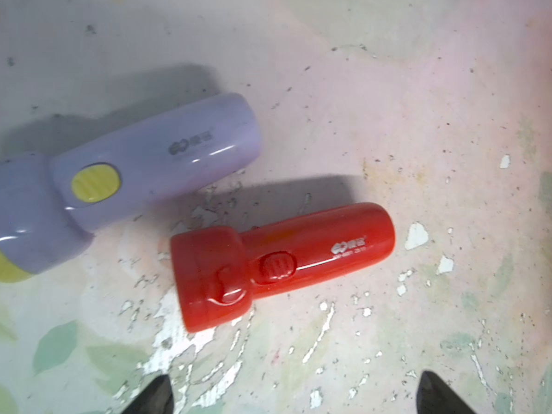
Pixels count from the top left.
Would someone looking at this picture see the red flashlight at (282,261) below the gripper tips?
no
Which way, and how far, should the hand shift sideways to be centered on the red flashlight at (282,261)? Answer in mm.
left by 6 mm
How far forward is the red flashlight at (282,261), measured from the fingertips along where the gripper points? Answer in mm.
61 mm
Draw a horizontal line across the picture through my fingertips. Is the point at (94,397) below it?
yes
